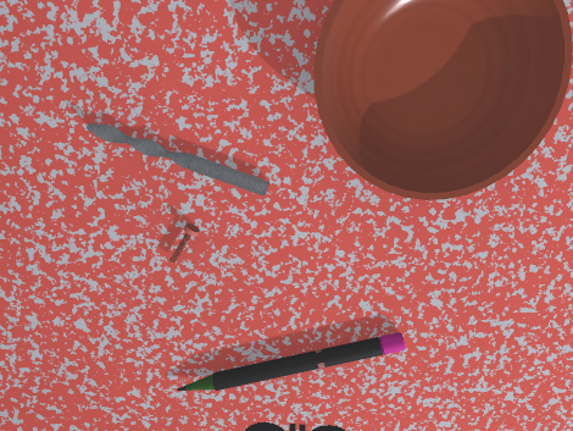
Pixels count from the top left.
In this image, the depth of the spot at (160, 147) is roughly 19.6 centimetres.
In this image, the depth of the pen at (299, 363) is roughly 22.8 centimetres.
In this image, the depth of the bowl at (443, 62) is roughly 18.6 centimetres.
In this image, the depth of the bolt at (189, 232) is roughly 20.7 centimetres.
